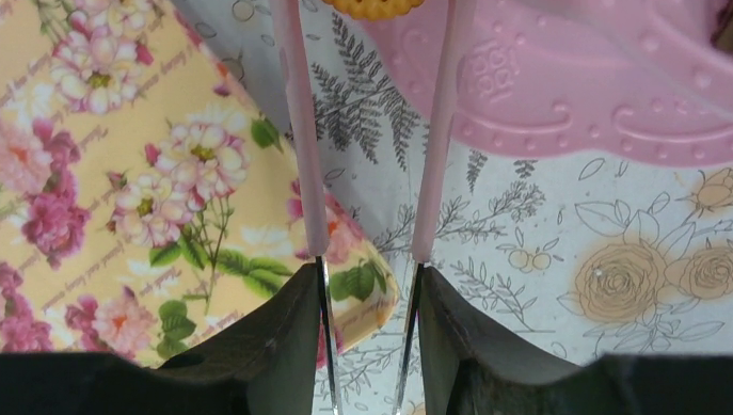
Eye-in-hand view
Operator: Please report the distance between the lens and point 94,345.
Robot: about 23.4 cm
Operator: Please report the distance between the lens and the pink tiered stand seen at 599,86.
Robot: about 17.9 cm
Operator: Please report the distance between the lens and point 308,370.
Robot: about 11.5 cm
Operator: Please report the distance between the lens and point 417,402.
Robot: about 23.8 cm
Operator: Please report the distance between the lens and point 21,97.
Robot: about 19.8 cm
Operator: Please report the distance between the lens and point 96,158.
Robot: about 20.3 cm
